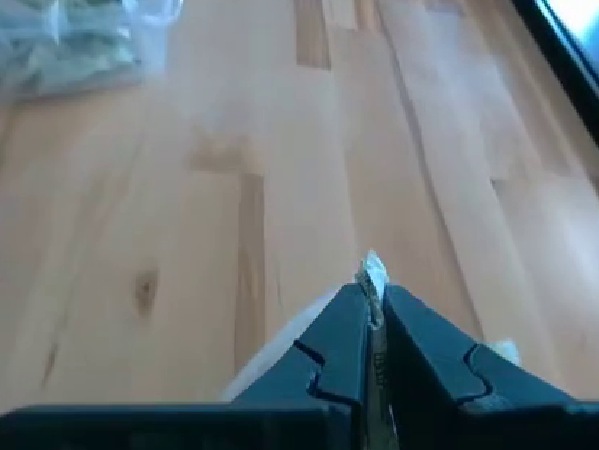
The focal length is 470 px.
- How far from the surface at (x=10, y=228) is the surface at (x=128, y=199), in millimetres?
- 46 millimetres
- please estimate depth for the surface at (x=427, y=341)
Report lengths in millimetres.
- 76 millimetres
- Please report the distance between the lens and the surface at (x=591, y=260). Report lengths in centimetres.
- 24.2 centimetres
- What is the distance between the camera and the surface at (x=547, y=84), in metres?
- 0.347 metres
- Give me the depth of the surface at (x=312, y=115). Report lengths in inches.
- 10.8 inches
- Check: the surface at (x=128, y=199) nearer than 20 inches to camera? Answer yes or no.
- yes
